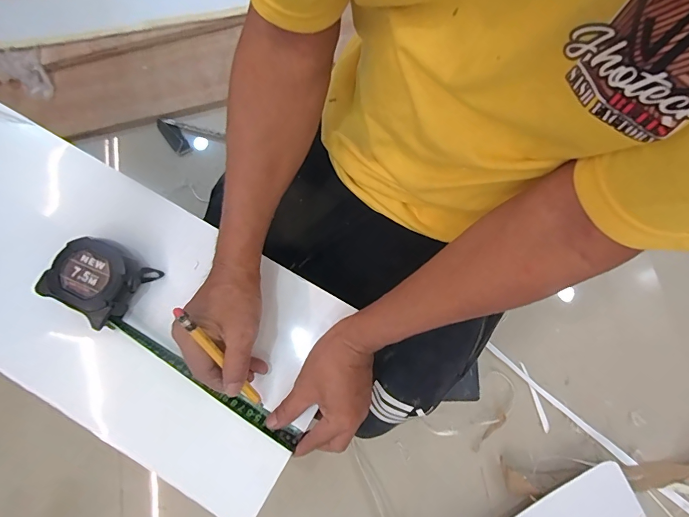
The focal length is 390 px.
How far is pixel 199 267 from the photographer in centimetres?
46.2

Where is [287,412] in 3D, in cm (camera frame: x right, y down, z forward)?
(-5.7, 15.7, 40.3)

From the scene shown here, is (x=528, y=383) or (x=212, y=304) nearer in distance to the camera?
(x=212, y=304)

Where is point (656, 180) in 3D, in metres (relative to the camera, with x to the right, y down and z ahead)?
(0.169, -0.042, 0.202)

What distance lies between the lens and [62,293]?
417 millimetres

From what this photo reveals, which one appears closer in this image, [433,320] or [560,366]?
[433,320]

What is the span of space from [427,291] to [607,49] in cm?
20.6

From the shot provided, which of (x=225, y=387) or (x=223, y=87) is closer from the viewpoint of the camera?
(x=225, y=387)

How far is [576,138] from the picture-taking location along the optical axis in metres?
0.236

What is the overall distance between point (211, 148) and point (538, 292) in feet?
2.325

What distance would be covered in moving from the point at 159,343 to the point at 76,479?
1.448ft

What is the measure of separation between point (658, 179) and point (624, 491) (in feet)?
2.174

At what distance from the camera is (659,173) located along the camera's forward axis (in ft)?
0.656

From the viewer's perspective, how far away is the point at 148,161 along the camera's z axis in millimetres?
790

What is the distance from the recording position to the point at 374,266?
1.625 ft

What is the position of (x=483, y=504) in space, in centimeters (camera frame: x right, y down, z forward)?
(22.7, 40.0, 62.5)

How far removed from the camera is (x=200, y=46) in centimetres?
82.2

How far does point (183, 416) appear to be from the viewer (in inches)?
17.01

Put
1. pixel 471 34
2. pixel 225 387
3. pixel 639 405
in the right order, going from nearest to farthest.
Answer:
pixel 471 34 → pixel 225 387 → pixel 639 405

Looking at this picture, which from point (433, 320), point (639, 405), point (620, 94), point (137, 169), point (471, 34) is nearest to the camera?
point (620, 94)

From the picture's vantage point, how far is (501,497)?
2.034 feet

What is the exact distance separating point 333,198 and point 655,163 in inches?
13.23

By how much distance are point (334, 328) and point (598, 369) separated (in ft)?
1.853
